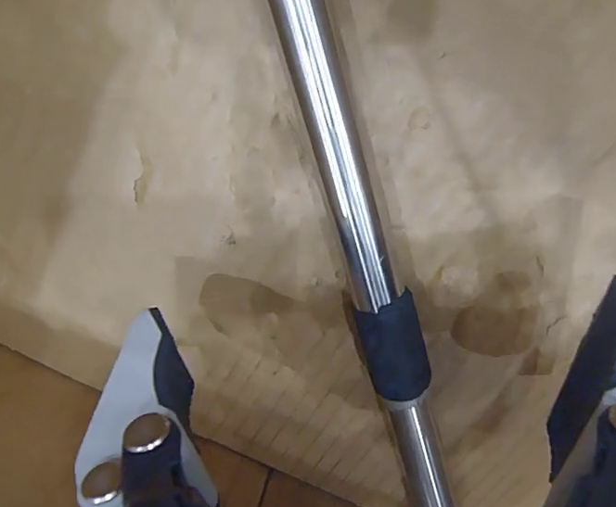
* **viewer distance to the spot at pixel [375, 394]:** 16 centimetres
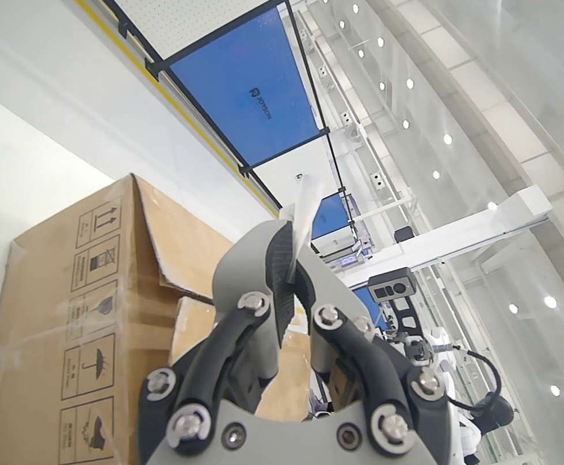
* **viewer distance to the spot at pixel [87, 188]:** 40 centimetres
